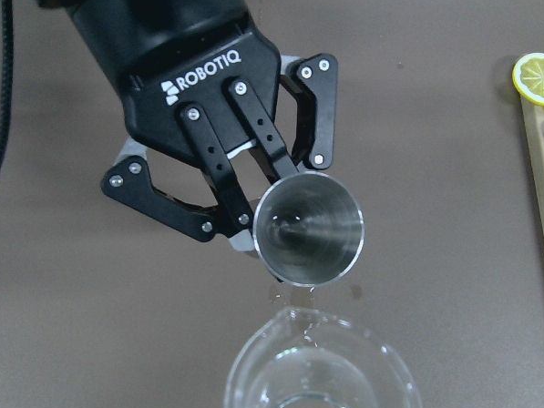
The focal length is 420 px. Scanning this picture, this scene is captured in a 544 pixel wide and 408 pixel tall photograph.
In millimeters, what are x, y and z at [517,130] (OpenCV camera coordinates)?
(255, -76, 438)

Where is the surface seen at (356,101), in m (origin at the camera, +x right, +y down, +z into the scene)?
(0.085, -0.103, 0.424)

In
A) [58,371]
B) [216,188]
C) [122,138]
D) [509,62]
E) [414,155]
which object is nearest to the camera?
[216,188]

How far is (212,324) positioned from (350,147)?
211 millimetres

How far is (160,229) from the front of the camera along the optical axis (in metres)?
0.377

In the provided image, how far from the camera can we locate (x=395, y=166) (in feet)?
1.362

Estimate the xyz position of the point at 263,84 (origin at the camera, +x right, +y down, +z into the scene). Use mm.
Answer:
(-4, -56, 197)

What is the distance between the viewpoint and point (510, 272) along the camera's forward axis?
407 millimetres

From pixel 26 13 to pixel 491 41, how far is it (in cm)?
47.4

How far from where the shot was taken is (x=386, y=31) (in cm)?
44.4

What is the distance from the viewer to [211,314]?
0.368 m

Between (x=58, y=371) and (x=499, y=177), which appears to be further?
(x=499, y=177)

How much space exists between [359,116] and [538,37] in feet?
0.757

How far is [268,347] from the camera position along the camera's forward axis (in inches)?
14.29

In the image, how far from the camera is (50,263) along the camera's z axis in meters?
0.360

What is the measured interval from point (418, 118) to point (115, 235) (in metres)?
0.314

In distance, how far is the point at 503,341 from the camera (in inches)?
15.46

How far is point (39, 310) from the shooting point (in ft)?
1.154

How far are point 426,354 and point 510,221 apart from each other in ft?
0.516

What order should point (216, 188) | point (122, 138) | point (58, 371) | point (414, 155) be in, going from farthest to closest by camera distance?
point (414, 155), point (122, 138), point (58, 371), point (216, 188)

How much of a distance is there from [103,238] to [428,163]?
0.316 metres

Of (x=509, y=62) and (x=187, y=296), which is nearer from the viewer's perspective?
(x=187, y=296)

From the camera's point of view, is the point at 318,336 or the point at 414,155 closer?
the point at 318,336
